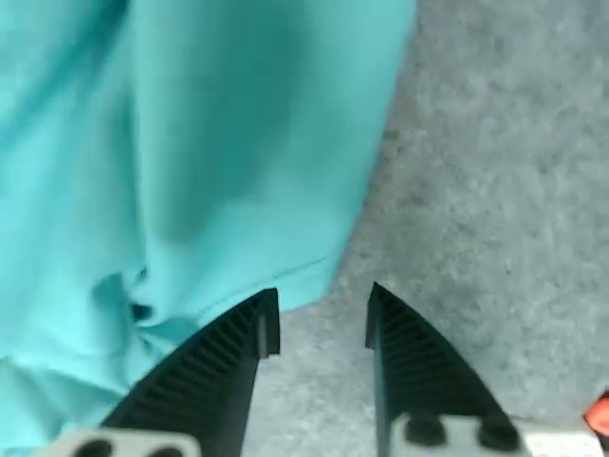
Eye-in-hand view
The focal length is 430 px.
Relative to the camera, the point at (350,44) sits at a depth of 14.4 cm.
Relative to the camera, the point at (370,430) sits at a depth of 21.9 cm.
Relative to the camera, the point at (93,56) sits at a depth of 14.4 cm.
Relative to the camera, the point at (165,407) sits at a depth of 8.5 cm.
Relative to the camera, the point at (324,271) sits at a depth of 17.9 cm.
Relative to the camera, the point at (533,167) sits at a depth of 16.5 cm.
